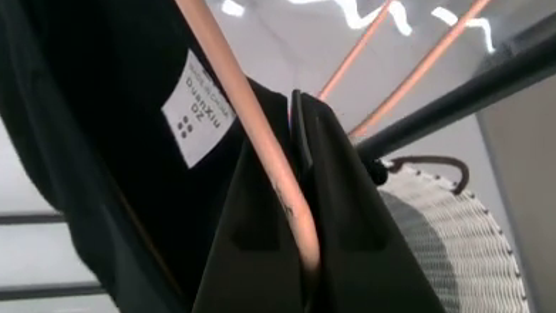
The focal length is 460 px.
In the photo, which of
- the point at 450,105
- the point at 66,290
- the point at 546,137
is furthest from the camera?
the point at 546,137

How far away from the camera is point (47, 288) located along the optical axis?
93.1 centimetres

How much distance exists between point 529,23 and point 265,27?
92.1 centimetres

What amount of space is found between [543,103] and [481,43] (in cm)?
36.5

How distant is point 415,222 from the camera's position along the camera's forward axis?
0.958 m

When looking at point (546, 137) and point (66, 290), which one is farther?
point (546, 137)

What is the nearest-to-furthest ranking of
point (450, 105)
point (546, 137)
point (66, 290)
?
point (450, 105) < point (66, 290) < point (546, 137)

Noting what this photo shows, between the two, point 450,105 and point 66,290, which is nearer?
point 450,105

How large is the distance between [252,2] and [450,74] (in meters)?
0.712

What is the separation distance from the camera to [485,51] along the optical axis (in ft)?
5.402

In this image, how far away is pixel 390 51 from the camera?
57.79 inches

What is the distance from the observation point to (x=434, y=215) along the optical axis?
902mm

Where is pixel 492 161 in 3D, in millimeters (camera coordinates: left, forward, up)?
(-694, 1544, -12)

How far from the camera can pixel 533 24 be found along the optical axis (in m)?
1.546

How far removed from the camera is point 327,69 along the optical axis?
1356mm

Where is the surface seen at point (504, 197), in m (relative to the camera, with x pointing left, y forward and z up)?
(-0.714, 1.519, -0.124)

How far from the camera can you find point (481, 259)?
35.04 inches

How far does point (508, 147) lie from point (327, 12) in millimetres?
713

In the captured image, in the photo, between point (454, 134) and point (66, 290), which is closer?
point (66, 290)

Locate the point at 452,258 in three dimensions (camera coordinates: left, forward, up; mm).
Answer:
(-344, 951, -198)

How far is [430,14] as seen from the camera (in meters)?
1.489

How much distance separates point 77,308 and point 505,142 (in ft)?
4.289

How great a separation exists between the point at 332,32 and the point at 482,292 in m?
0.818
